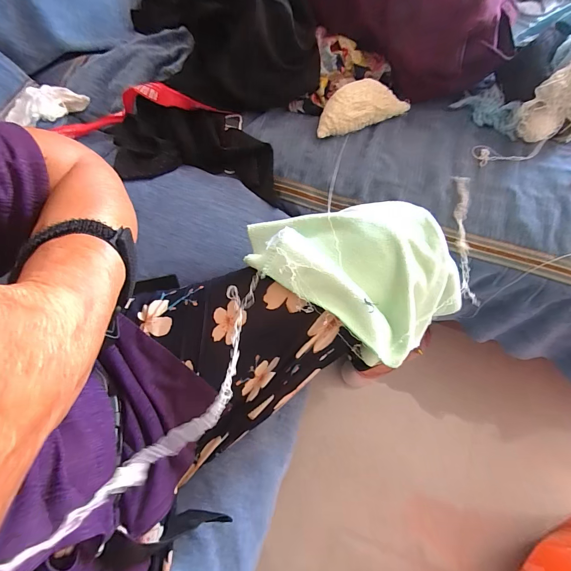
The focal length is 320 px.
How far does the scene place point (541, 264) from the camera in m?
0.423

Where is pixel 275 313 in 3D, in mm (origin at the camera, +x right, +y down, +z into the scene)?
(-10, 27, 317)

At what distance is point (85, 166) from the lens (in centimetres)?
23.5

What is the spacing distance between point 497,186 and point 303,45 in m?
0.331

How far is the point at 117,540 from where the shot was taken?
22.6 cm

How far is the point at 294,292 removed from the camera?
0.999 feet

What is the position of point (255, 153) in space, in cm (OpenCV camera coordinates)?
(-4.1, -17.9, 44.1)

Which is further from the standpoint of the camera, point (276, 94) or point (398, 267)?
point (276, 94)

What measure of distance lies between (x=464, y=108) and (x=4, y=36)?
682mm

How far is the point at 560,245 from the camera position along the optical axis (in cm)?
42.0

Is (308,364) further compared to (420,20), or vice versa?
(420,20)

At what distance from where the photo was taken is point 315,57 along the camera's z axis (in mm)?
454

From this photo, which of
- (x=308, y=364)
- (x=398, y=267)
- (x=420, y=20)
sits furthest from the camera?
(x=420, y=20)

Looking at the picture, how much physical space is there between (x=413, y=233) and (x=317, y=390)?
82.7 centimetres

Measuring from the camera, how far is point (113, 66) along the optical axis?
1.609ft

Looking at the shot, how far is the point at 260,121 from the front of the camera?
0.481 m

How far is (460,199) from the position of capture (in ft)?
1.442

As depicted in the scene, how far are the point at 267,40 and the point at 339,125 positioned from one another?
14.6cm

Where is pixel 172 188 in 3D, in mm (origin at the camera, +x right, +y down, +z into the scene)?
(-151, -129, 433)

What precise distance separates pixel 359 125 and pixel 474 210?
0.660ft

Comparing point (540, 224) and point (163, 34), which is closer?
point (540, 224)

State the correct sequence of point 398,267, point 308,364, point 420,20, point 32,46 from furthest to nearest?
point 32,46 → point 420,20 → point 308,364 → point 398,267

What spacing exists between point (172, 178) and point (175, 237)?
0.089 metres
